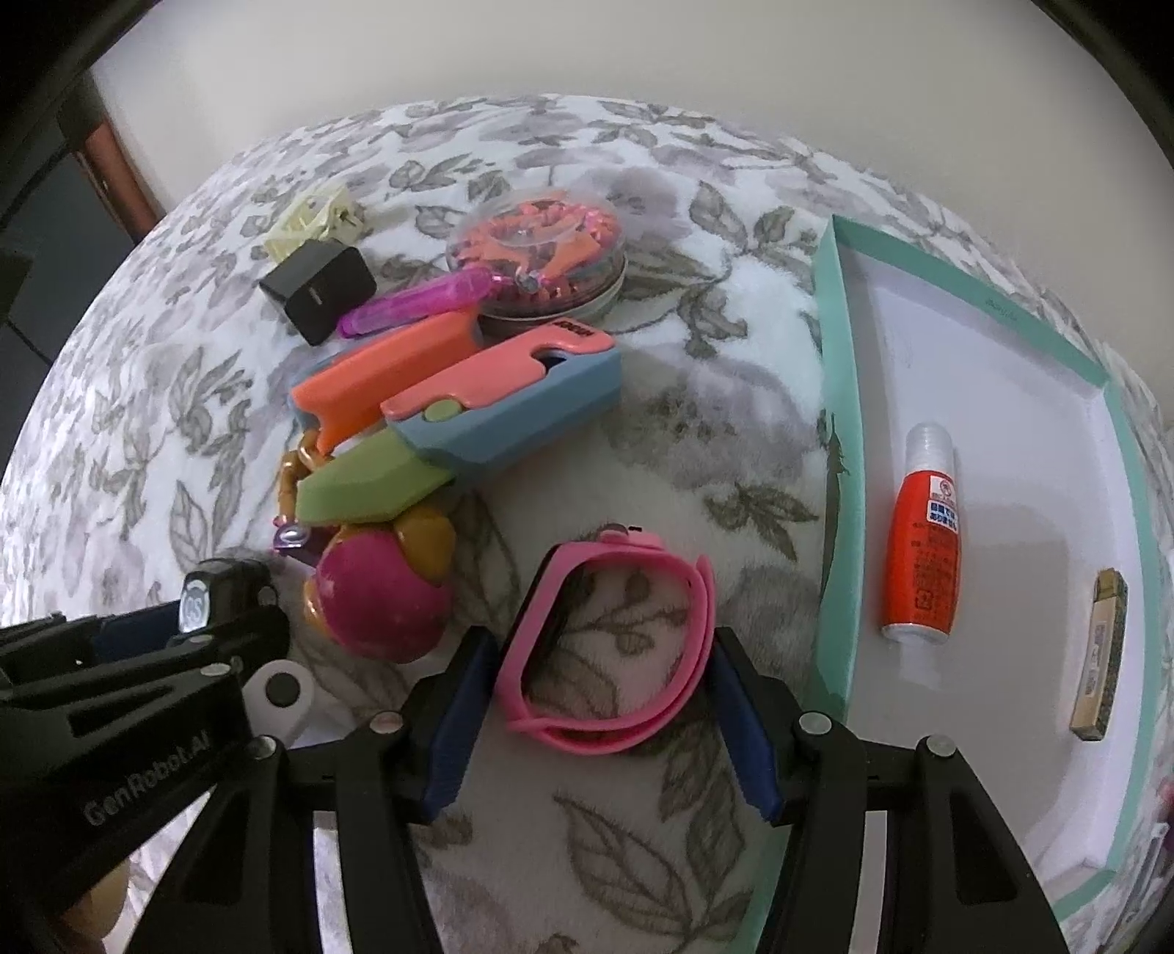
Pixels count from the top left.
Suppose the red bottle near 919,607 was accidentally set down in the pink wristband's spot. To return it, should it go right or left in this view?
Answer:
right
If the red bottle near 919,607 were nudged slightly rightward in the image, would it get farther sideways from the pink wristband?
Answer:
yes
